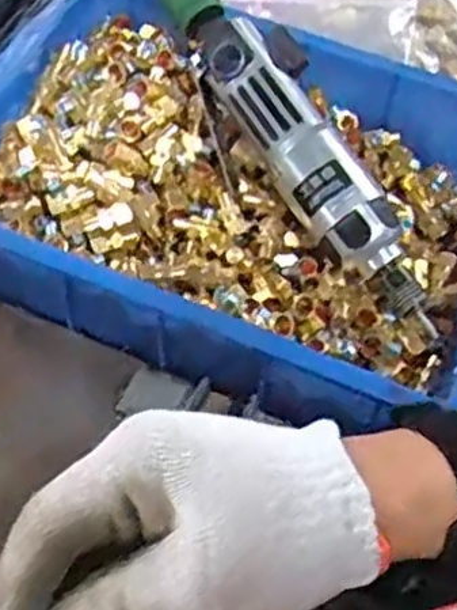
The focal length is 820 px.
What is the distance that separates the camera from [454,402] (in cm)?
36.0

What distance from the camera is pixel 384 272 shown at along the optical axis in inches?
16.21

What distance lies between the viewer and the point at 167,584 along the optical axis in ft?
0.89

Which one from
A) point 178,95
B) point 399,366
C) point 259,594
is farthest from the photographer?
point 178,95

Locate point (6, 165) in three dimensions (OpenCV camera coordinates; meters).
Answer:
(-0.119, -0.075, 0.438)

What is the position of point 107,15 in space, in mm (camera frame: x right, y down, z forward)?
(-74, -177, 510)

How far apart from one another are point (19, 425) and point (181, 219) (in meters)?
0.14

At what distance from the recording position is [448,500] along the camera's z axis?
293mm

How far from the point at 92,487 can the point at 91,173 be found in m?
0.20

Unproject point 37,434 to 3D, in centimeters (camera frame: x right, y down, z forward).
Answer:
(-9.7, 6.5, 41.0)

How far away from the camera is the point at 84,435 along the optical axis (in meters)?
0.41

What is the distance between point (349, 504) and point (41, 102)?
290 mm

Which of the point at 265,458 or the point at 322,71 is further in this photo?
the point at 322,71

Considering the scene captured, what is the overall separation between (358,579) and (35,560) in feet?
0.37

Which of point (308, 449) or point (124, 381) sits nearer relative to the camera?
point (308, 449)

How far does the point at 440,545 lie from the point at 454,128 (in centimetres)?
26.9

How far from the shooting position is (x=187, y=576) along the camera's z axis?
0.879 feet

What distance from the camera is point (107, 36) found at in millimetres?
504

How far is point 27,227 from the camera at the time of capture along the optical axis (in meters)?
0.42

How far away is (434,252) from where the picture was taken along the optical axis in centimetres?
45.4

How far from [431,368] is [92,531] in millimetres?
197

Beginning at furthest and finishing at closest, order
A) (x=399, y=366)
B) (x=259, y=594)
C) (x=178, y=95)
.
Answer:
(x=178, y=95) > (x=399, y=366) > (x=259, y=594)
